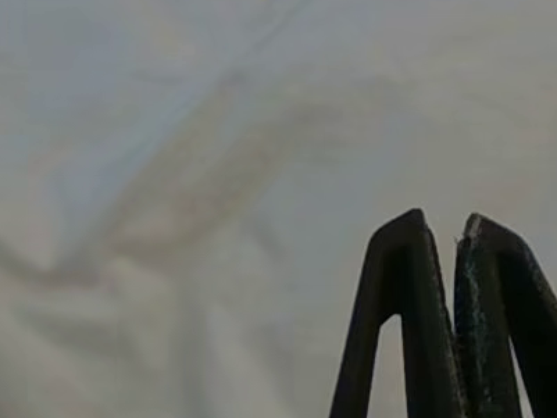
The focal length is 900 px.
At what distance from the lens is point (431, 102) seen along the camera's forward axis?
0.419 m

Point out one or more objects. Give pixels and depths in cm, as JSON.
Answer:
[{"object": "duvet", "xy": [188, 125], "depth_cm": 44.4}]

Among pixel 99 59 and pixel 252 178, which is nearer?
pixel 252 178

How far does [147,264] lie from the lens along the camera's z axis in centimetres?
42.5

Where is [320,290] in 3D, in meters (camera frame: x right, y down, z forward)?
(0.019, 0.037, 0.402)

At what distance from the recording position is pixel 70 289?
414 millimetres

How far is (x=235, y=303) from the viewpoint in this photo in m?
0.411

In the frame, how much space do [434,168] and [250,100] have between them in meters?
0.095

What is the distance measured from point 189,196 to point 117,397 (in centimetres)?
10.0

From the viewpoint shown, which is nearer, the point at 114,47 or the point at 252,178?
the point at 252,178

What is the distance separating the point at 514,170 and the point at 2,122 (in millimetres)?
247

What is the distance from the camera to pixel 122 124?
0.453 meters

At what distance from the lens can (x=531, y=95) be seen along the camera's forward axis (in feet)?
1.361

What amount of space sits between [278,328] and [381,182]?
8.1 cm

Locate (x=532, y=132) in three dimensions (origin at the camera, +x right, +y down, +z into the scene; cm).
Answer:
(11.7, -3.5, 40.7)

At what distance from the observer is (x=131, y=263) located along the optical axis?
425 millimetres

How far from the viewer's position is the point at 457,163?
40.6 cm
